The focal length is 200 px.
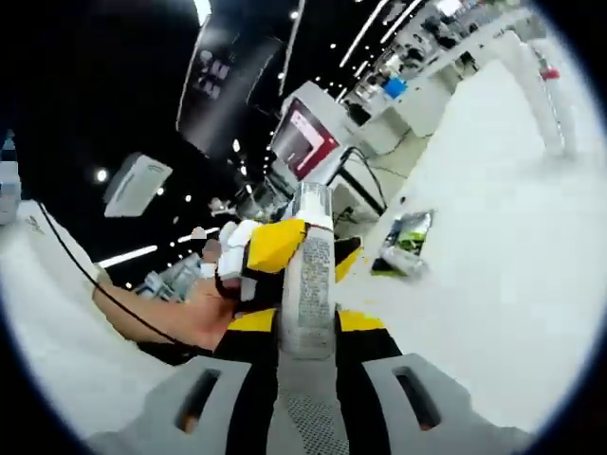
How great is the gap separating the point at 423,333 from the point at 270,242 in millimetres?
224

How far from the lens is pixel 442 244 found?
10.65 inches

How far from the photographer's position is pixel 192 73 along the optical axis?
0.514 meters

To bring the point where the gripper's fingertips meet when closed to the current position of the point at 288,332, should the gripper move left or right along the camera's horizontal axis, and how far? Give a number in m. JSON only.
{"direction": "left", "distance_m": 0.020}

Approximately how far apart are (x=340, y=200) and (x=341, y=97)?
4.015 meters

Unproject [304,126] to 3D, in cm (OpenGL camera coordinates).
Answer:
(0.0, 32.3, -61.2)

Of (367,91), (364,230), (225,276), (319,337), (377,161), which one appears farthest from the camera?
(367,91)

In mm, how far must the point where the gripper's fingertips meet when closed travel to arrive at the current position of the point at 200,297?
137

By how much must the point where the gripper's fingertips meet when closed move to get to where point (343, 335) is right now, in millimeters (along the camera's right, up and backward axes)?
(6, 5, 48)

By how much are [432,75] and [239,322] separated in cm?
302.0

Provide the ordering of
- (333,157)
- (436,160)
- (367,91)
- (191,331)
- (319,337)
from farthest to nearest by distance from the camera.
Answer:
(367,91) → (333,157) → (436,160) → (191,331) → (319,337)

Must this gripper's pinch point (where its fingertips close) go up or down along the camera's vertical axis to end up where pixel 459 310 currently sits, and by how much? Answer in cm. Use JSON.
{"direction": "down", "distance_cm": 4.9}

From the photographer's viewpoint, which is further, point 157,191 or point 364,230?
point 157,191

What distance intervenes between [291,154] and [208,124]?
0.376m

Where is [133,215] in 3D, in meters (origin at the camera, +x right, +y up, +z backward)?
(-2.620, 0.126, -2.232)

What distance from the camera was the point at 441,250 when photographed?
264 mm

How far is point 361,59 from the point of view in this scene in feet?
13.088

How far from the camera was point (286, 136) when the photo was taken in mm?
714

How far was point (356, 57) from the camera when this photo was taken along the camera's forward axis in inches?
155.65

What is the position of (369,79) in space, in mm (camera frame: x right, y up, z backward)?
(1712, 3854, -4124)

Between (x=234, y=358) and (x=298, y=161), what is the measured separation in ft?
2.548

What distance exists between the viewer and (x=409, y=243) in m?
0.341

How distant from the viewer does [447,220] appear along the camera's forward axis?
0.958 feet

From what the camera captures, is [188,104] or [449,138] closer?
[449,138]

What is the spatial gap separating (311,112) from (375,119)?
3347 millimetres

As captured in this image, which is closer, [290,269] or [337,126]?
[290,269]

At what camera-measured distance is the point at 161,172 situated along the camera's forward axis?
226.5 cm
